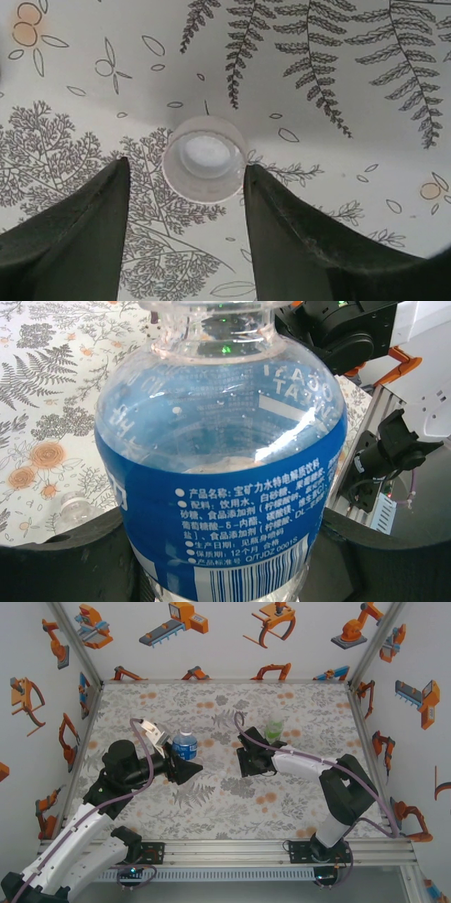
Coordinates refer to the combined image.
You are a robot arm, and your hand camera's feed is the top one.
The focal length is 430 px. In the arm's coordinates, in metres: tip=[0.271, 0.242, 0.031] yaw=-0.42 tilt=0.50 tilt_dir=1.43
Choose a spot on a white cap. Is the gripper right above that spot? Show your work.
White cap: at (204, 159)
Spot straight below the gripper: (194, 146)
Gap right in the picture ~ 0.004 m
Gap up in the picture ~ -0.006 m
Picture right, in the arm's axes = (cos(yaw), sin(yaw)) = (cos(-0.42), sin(-0.42)) = (0.913, -0.408)
Picture up, in the arm's axes = (-sin(yaw), cos(yaw)) = (0.408, 0.913)
Move = gap right * picture right + gap up * picture up = 0.004 * (0.913, -0.408) + (-0.006) * (0.408, 0.913) = (0.001, -0.007) m
New position = tip + move = (0.271, 0.242) + (0.001, -0.007) = (0.272, 0.235) m
Distance to move = sqrt(0.001**2 + (-0.007)**2) = 0.007 m
Lined up (within 0.02 m)? 0.007 < 0.02, so yes
